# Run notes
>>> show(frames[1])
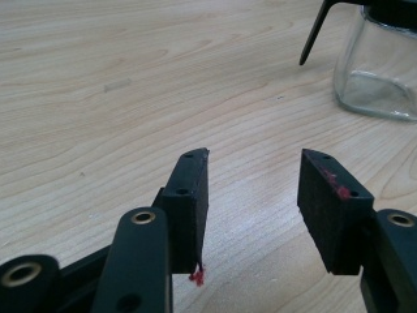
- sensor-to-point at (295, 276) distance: 0.13 m
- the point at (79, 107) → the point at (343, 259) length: 0.20 m
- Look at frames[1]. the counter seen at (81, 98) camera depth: 0.22 m
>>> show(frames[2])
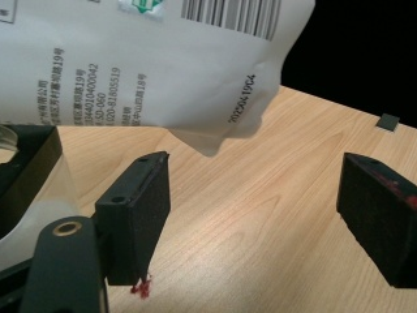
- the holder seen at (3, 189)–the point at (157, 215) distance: 0.05 m
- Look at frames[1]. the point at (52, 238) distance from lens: 0.14 m
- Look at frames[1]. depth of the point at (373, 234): 0.07 m
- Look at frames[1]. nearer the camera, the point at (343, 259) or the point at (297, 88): The point at (343, 259)
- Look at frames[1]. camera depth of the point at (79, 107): 0.21 m
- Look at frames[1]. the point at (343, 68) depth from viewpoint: 0.21 m
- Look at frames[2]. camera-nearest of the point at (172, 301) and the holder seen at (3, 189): The holder seen at (3, 189)
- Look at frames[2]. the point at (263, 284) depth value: 0.16 m
